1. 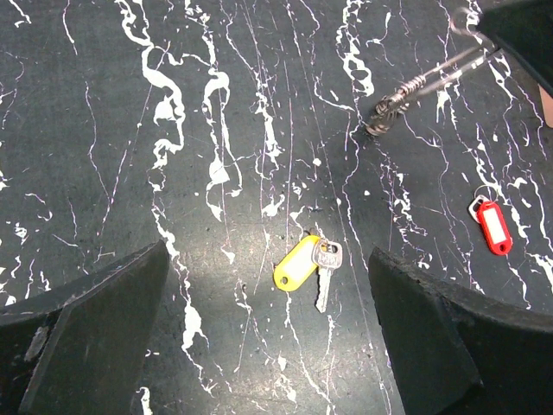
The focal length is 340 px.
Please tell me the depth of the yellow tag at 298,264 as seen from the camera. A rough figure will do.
25 cm
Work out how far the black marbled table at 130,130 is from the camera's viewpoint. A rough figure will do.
24 cm
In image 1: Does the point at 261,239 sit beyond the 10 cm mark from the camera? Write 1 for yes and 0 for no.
1
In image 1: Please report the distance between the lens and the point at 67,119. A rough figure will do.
24 cm
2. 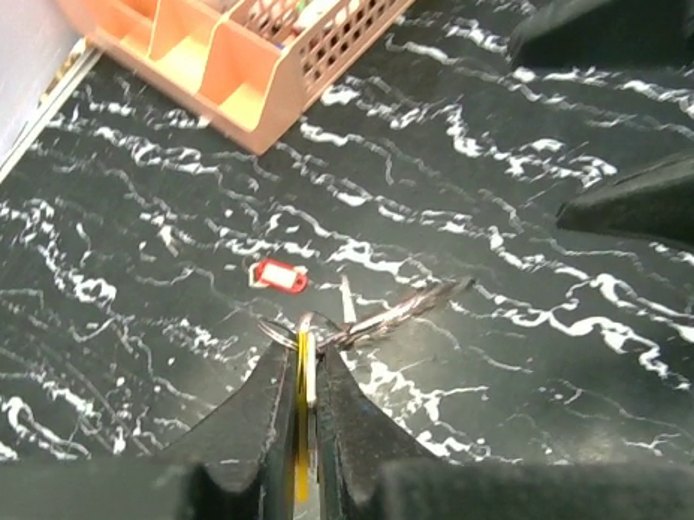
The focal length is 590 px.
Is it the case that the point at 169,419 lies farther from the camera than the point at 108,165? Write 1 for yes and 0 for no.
0
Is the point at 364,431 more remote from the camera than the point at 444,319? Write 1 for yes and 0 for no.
0
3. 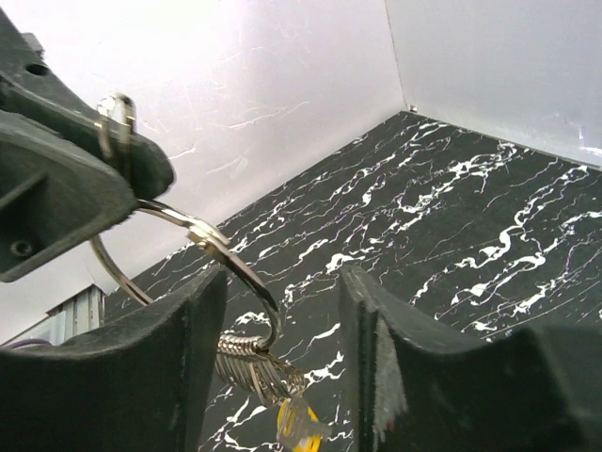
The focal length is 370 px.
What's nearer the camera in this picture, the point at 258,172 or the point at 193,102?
The point at 193,102
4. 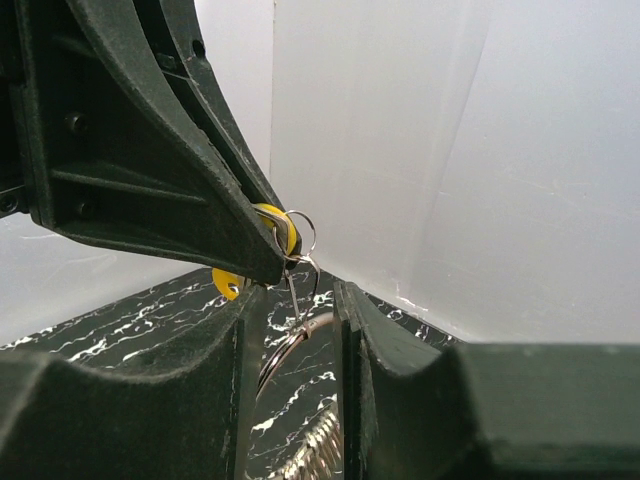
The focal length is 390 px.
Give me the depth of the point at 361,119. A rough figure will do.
74 cm
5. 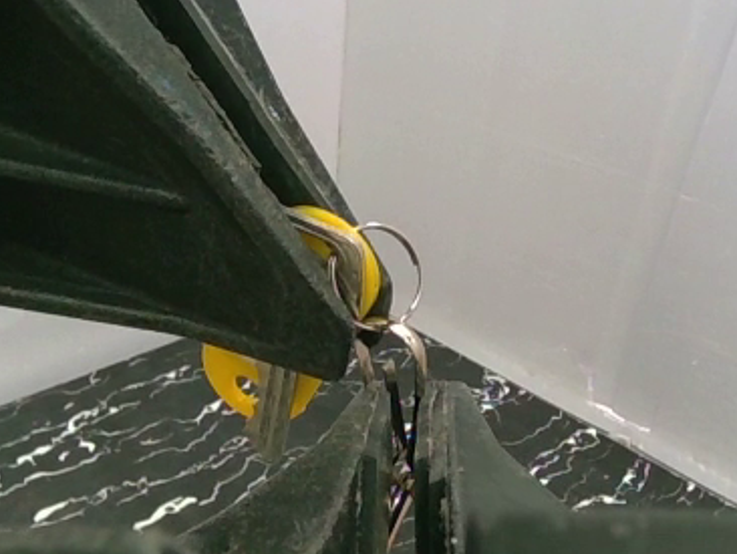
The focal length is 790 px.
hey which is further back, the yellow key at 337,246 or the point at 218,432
The point at 218,432
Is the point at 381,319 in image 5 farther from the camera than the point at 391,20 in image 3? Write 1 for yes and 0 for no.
0
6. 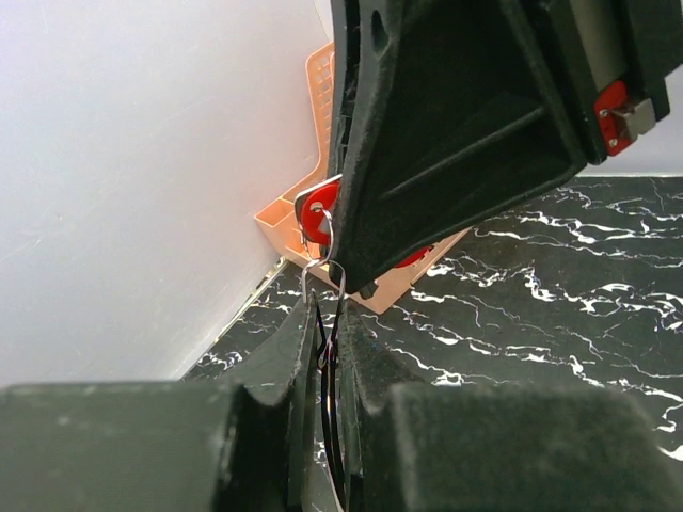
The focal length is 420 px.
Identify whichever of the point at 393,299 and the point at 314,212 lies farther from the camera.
The point at 393,299
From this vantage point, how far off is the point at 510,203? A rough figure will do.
12 cm
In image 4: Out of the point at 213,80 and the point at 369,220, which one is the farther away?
The point at 369,220
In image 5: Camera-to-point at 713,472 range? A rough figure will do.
69 cm
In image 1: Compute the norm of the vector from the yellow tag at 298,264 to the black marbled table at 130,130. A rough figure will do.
16 cm
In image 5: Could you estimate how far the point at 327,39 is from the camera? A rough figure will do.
87 cm
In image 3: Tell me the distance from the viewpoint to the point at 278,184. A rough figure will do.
74 cm
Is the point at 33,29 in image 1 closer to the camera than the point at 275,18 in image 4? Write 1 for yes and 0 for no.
1
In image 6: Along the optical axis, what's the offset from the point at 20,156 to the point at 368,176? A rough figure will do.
-41 cm
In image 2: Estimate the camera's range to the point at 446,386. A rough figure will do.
49 cm
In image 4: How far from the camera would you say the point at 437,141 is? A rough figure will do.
67 cm
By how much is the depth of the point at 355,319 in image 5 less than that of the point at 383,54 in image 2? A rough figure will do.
51 cm
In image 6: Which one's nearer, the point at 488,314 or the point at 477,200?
The point at 477,200
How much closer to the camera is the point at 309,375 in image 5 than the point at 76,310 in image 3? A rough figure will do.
53 cm
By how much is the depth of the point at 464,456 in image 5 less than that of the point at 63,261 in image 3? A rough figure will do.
55 cm
